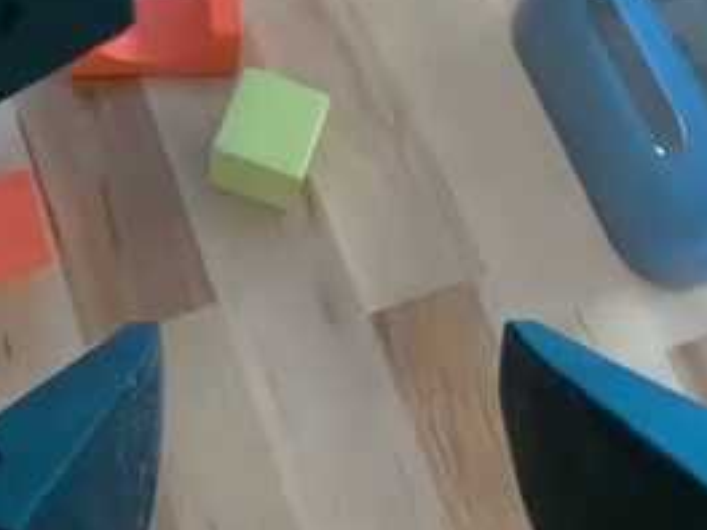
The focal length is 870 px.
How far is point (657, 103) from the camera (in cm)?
25.1
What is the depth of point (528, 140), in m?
0.31
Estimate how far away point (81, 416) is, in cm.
7.7
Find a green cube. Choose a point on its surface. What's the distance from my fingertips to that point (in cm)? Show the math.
Where the fingertips would meet: pixel (345, 355), depth ≈ 10.9 cm
Green cube: pixel (271, 140), depth ≈ 27.0 cm
Forward = object depth - fingertip depth = 27.0 - 10.9 = 16.1 cm
Right of the fingertips ≈ -0.7 cm
Down from the fingertips ≈ -3.9 cm
Distance = sqrt(forward^2 + right^2 + down^2) = sqrt(16.1^2 + (-0.7)^2 + (-3.9)^2) = 16.6 cm
